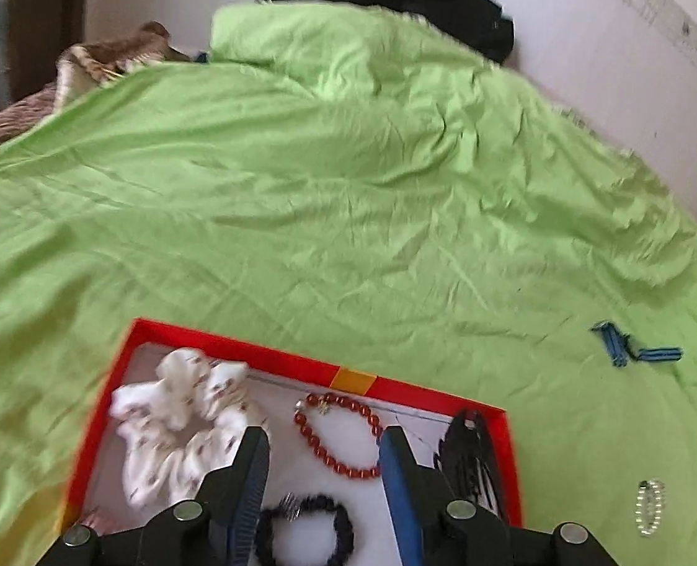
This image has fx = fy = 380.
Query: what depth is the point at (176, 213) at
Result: 28.5cm
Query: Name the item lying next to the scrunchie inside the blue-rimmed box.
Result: The box's rim is red; a beaded bracelet.
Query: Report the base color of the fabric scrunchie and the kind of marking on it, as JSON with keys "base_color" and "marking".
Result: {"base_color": "white", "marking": "small scattered dark reddish spots"}
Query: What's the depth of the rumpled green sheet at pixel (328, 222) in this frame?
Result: 35.6cm
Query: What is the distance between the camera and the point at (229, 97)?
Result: 39.6cm
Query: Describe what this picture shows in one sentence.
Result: A gripper's dark fingers reach over a shallow box holding a scrunchie, beaded bracelets and a black item, set on a wrinkled cloth with a couple of small accessories lying to the right.
